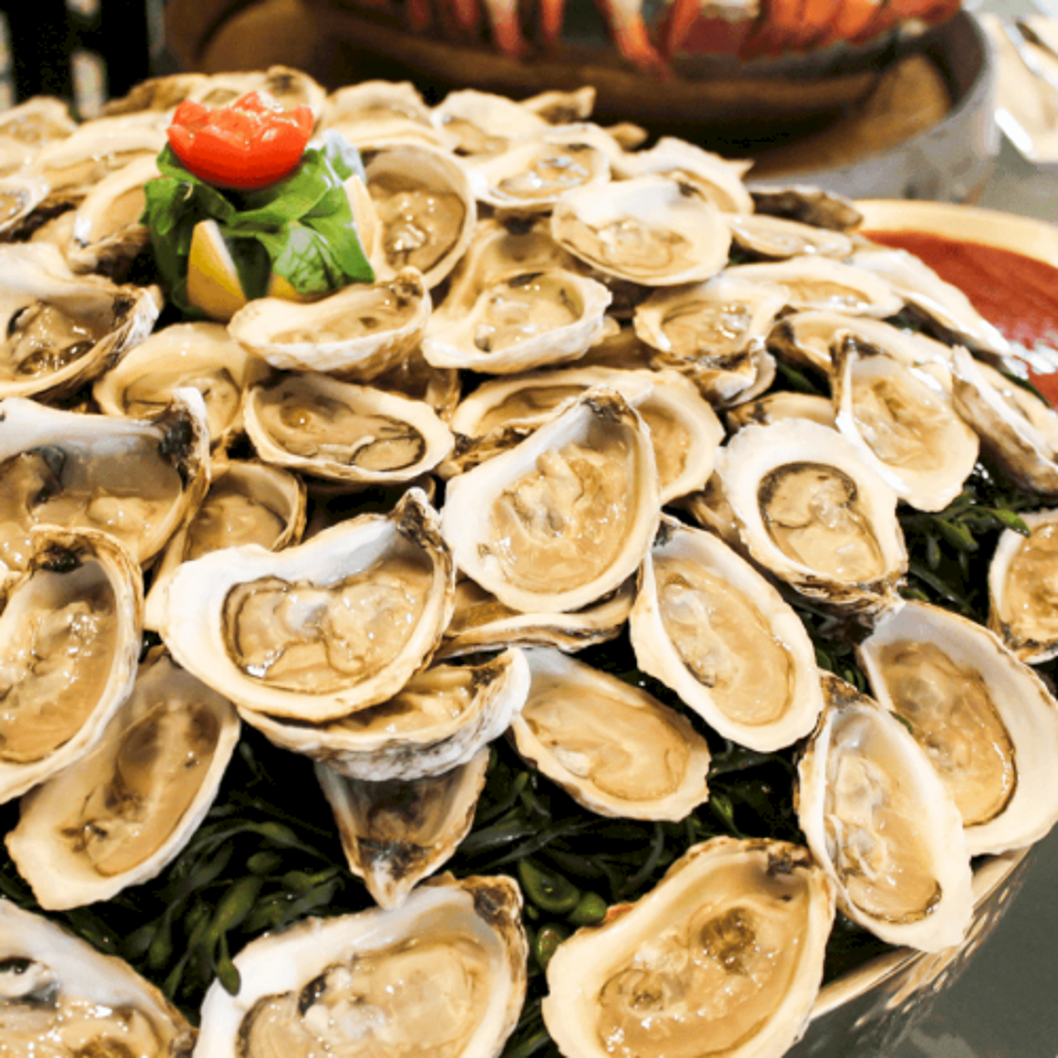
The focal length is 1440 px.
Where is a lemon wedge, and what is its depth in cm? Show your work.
Position in the image: (212, 274)
Edges: (202, 221), (223, 322)
Apparent size = √((223 - 202)² + (322 - 221)²) = 103 px
True size ≈ 3.6 cm
Depth = focal length · true size / apparent size = 1440 · 3.6 / 103 = 50.3 cm
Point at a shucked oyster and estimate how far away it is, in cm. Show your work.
Position in the image: (316, 614)
Edges: (172, 652), (453, 578)
Apparent size = √((453 - 172)² + (652 - 578)²) = 291 px
True size ≈ 8.6 cm
Depth = focal length · true size / apparent size = 1440 · 8.6 / 291 = 42.6 cm
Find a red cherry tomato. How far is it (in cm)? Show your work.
Position in the image: (240, 140)
Edges: (170, 142), (307, 138)
Apparent size = √((307 - 170)² + (142 - 138)²) = 137 px
True size ≈ 4.6 cm
Depth = focal length · true size / apparent size = 1440 · 4.6 / 137 = 48.4 cm
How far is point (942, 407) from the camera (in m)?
0.531
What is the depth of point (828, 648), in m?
0.486
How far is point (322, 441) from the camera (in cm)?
47.6
